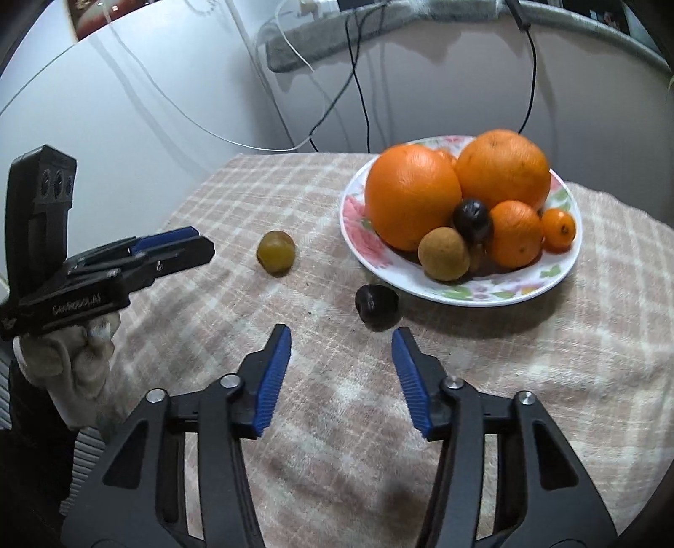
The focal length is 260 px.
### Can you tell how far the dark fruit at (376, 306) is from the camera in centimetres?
14.4 centimetres

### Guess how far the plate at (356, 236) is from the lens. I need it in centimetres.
16.4 centimetres

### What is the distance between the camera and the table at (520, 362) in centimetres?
11.0 centimetres

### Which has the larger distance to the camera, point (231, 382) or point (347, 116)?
Point (347, 116)

